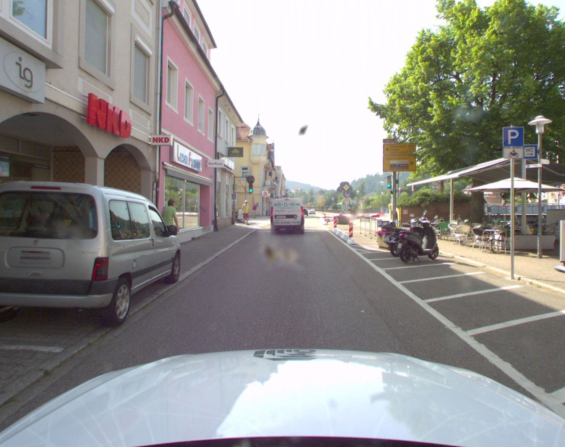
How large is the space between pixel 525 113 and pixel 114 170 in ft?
58.9

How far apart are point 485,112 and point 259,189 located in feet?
118

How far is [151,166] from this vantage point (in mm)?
11399

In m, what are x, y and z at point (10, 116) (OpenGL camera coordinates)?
(-4.11, 1.59, -5.65)

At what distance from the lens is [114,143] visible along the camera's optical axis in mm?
9049

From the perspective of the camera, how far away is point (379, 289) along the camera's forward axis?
22.5 ft

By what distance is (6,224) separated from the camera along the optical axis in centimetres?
445

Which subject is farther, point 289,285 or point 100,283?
point 289,285

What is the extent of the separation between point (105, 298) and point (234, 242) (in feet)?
36.0

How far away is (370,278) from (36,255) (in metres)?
5.84

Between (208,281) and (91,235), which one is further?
(208,281)

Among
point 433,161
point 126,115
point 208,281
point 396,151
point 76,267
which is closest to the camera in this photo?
point 76,267

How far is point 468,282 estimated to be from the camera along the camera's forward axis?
7.59 m

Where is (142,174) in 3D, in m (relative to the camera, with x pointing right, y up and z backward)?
(-4.26, 1.46, -11.49)

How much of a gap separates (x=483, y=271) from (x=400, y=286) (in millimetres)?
2963

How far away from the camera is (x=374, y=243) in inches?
593

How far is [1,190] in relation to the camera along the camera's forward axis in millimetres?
4597

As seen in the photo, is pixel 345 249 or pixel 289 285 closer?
pixel 289 285

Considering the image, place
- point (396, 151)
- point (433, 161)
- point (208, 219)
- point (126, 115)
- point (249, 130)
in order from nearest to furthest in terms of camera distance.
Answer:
point (126, 115)
point (208, 219)
point (433, 161)
point (396, 151)
point (249, 130)

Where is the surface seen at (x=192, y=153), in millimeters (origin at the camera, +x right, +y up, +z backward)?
(-3730, 2845, -15497)

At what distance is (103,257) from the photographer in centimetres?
447

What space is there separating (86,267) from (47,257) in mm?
625

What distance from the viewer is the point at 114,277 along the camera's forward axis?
458 centimetres
